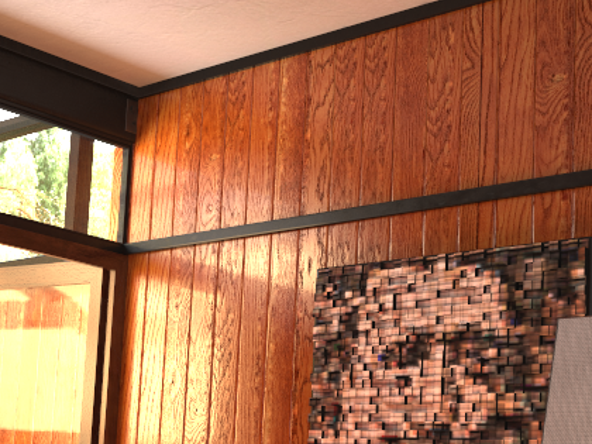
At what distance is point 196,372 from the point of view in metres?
4.30

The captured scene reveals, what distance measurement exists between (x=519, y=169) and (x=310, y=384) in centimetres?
92

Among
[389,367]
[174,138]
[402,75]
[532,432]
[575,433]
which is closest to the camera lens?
[575,433]

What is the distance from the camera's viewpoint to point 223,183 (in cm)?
440

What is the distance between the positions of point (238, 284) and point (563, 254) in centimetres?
121

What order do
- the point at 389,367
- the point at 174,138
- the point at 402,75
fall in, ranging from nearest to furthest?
the point at 389,367, the point at 402,75, the point at 174,138

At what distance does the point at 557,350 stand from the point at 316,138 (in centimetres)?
207

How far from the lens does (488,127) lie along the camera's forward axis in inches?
148

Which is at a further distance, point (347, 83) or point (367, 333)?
point (347, 83)

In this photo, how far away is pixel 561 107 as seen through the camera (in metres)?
3.62

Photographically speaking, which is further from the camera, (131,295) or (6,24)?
(131,295)

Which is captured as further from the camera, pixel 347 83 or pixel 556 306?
pixel 347 83

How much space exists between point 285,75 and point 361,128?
41 centimetres

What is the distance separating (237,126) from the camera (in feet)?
14.5

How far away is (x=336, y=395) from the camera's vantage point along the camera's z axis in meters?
3.82

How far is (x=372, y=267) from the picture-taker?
3.83m

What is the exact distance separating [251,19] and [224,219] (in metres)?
0.70

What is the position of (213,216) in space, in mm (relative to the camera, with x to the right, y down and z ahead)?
(-289, -20, 4400)

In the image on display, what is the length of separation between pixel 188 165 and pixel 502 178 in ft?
4.24

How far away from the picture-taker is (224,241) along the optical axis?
14.2 feet

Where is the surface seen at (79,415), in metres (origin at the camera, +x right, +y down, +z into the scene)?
(-0.80, 0.71, 4.54)

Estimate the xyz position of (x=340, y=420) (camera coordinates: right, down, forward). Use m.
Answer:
(0.13, 0.60, 3.78)

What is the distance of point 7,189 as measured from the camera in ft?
14.0
